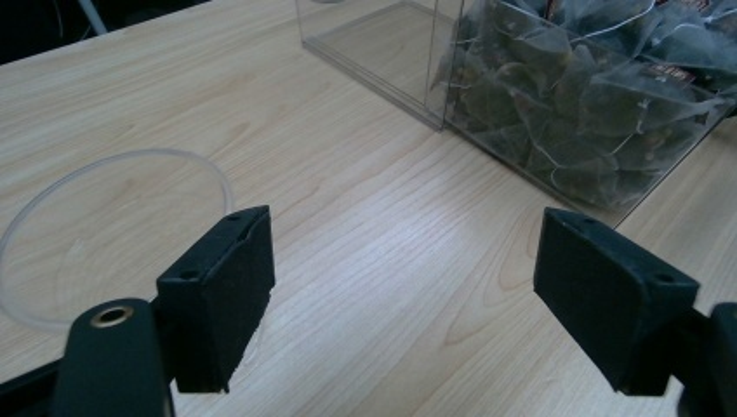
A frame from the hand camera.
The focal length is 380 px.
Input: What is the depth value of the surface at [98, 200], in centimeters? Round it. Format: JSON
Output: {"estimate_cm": 25}
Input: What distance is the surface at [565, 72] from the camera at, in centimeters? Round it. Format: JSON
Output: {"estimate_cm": 20}
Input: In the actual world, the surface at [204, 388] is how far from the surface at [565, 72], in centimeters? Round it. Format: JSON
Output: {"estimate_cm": 22}
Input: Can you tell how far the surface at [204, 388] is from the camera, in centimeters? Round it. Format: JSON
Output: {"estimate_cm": 7}
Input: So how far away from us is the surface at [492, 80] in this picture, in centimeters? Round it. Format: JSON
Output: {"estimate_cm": 24}
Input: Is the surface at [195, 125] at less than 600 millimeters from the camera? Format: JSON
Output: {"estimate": true}
